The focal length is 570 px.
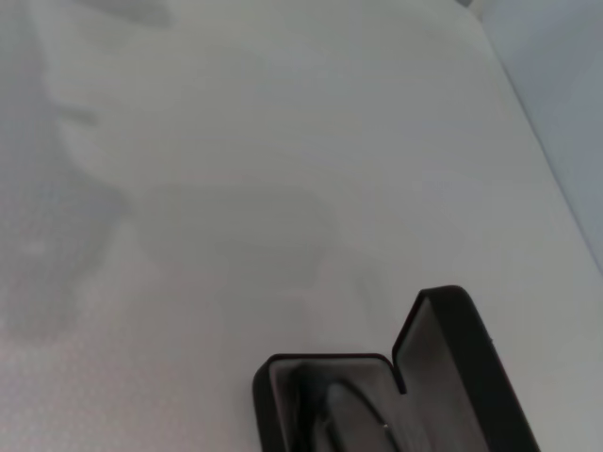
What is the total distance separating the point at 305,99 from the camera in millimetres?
410

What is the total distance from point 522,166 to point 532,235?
0.091 meters

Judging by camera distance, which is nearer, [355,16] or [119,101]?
[119,101]

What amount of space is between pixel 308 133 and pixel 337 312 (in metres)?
0.137

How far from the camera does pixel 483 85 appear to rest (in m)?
0.602

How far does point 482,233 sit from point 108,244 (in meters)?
0.282

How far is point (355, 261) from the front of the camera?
1.111ft

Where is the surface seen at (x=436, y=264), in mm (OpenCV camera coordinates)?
(86, 24, 379)

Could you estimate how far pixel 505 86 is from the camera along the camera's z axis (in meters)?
0.628

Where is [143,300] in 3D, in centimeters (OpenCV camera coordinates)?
(-7.2, 3.2, 25.3)

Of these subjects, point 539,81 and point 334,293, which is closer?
point 334,293

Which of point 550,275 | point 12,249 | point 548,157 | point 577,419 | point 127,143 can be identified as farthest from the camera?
point 548,157

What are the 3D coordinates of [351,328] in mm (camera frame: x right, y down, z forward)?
(23, 54, 304)

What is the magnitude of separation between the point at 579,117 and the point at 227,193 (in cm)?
38.8

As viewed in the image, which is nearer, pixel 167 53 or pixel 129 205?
pixel 129 205

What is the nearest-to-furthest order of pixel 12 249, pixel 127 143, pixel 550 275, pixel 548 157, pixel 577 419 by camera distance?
pixel 12 249 < pixel 127 143 < pixel 577 419 < pixel 550 275 < pixel 548 157

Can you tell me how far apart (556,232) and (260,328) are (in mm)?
326

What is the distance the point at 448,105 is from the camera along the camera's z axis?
0.532m

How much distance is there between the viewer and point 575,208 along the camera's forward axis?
531 mm

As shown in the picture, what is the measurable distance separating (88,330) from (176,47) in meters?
0.207

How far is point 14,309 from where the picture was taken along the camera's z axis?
22.2 centimetres

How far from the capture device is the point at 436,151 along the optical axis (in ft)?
1.538

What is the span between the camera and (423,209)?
0.408 metres
